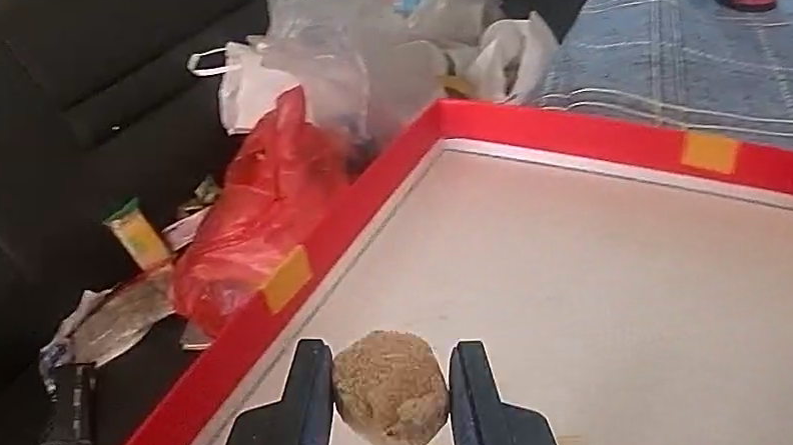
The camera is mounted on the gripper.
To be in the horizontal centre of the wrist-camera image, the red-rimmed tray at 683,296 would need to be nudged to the left.
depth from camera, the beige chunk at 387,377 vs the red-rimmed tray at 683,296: closer
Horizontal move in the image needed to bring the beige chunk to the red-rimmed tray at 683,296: right.
